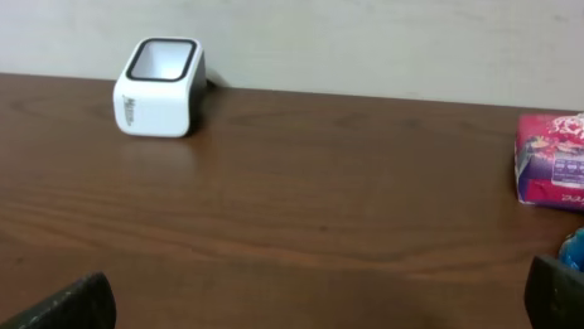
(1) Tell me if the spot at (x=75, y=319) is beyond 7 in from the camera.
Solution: No
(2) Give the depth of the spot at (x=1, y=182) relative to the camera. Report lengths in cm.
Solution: 41.6 cm
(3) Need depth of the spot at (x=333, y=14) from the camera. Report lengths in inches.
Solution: 21.5 in
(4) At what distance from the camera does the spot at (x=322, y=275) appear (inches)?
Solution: 12.5 in
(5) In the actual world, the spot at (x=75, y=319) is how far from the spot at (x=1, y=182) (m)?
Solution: 0.417 m
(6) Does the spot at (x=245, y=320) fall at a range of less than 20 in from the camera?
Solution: Yes
